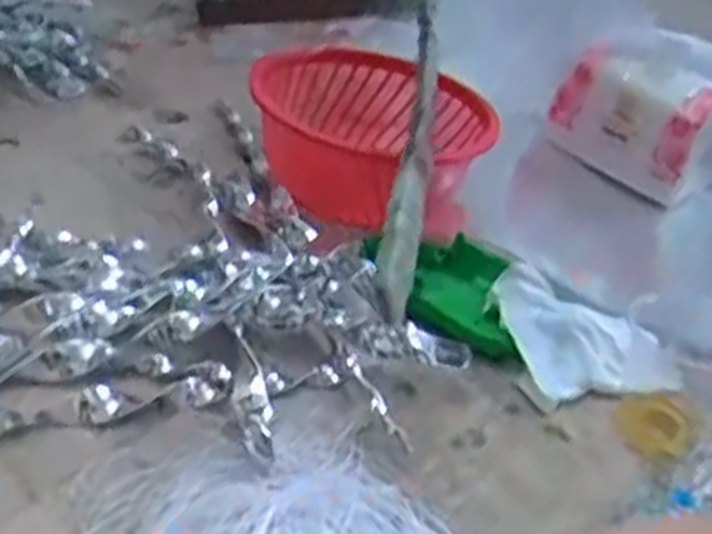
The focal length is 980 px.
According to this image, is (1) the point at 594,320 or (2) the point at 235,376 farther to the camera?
(1) the point at 594,320

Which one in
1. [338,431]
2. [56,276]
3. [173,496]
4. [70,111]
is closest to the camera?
[173,496]

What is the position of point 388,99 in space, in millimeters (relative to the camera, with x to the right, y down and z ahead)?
(26, -137, 802)

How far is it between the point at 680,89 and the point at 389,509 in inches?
18.69

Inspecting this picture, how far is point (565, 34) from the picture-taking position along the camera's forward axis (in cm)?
81.2

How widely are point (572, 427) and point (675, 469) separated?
61mm

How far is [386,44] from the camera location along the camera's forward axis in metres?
0.800

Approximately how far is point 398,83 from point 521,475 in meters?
0.360

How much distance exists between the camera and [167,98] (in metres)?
0.858

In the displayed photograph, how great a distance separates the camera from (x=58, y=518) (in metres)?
0.477

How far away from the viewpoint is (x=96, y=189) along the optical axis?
72.1 centimetres

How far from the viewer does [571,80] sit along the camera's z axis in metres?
0.819

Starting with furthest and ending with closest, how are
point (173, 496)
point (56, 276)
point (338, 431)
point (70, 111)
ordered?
point (70, 111), point (56, 276), point (338, 431), point (173, 496)

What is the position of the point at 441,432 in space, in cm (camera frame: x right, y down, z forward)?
(4.9, 9.5, 56.2)

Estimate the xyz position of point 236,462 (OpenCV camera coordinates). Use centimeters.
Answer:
(-6.3, 10.4, 51.7)

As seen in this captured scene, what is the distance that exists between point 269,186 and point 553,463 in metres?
0.312

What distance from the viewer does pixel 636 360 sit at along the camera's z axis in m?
0.617

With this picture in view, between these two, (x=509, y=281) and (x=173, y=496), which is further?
(x=509, y=281)

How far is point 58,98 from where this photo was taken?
0.827m

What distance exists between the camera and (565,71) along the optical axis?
816mm

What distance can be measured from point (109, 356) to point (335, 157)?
0.224 metres

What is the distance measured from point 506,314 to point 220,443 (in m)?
0.207

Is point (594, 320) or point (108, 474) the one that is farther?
point (594, 320)
